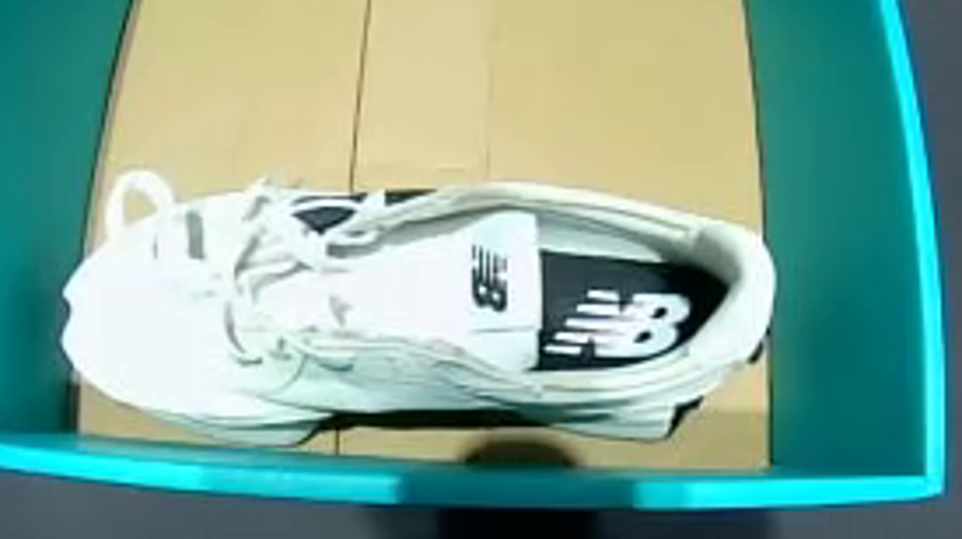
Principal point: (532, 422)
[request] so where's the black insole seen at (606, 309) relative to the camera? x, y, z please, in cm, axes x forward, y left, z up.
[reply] 30.6, -4.1, 2.4
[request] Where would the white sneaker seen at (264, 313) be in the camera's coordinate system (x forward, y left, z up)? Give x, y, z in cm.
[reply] 25.5, 8.8, 1.9
